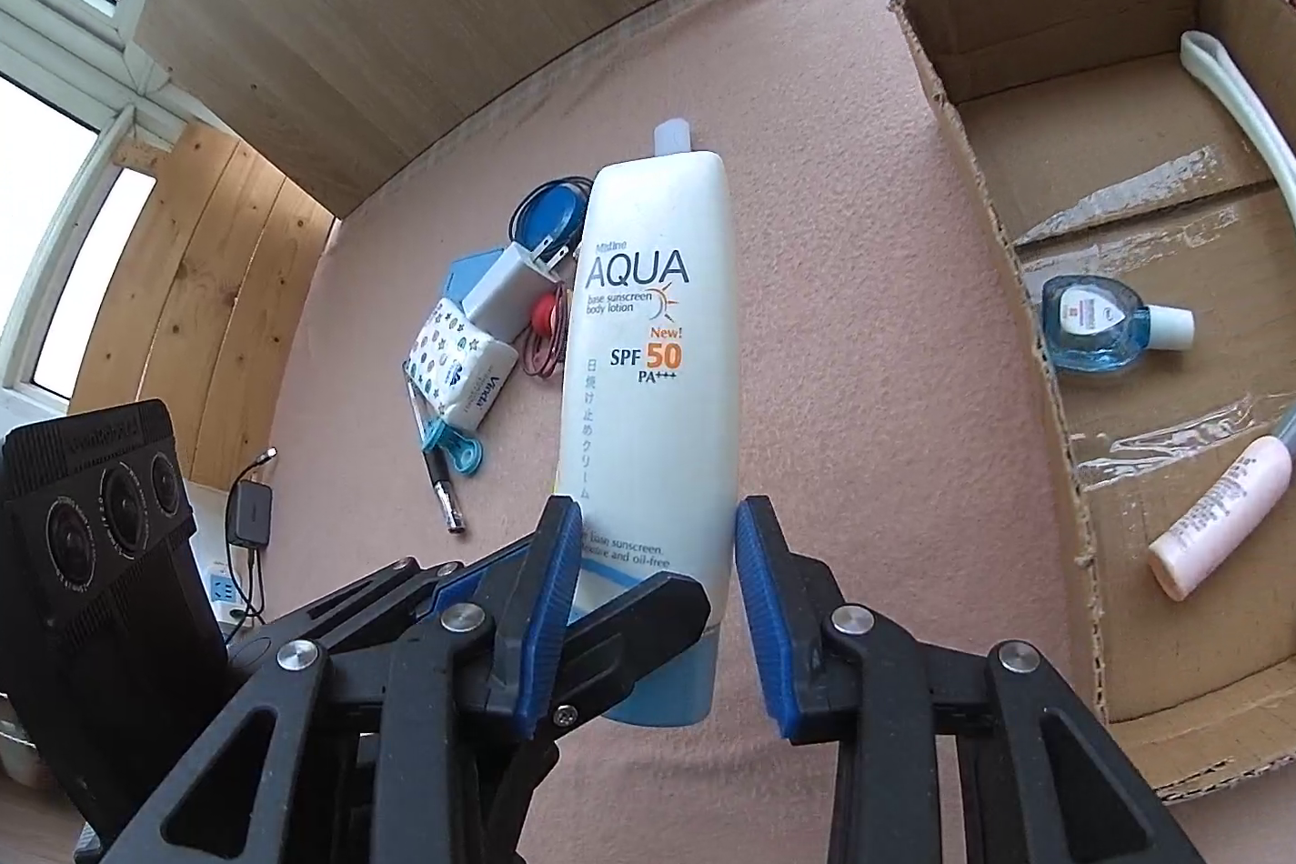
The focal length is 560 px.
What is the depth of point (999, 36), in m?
0.165
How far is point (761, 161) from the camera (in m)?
0.256
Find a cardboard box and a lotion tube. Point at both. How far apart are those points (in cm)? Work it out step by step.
Cardboard box: at (1100, 161), depth ≈ 15.4 cm
Lotion tube: at (650, 378), depth ≈ 11.3 cm
Gap across the image ≈ 18.9 cm
Depth gap = 15.4 − 11.3 = 4.1 cm
Total distance = √(gap across the image² + depth gap²) = √(18.9² + 4.1²) = 19.3 cm
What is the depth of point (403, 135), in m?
0.510
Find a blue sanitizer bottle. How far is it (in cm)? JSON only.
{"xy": [1100, 325], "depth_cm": 13.0}
